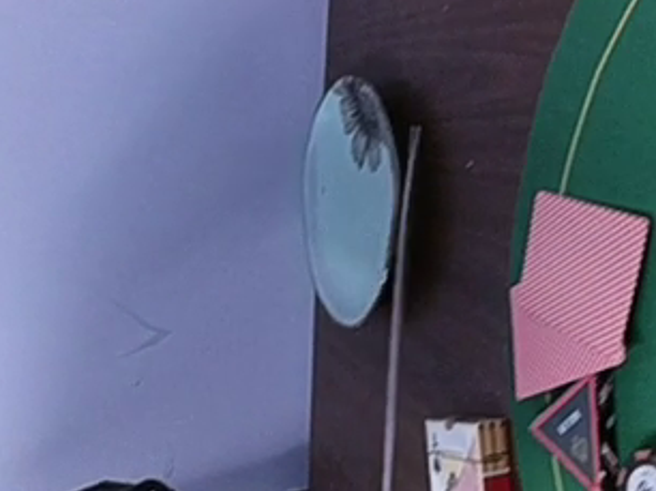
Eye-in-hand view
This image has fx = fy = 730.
the spot at pixel [539, 485] camera range: 0.367 metres.
lens-to-spot at pixel [95, 296] distance: 0.710 metres.
the spot at pixel [444, 161] depth: 0.467 metres.
the spot at pixel [367, 348] distance from lens: 0.593 metres.
true distance the spot at pixel [95, 296] to the spot at pixel [228, 406]: 0.187 metres.
the spot at pixel [367, 348] ↔ the spot at pixel [148, 339] distance: 0.260 metres.
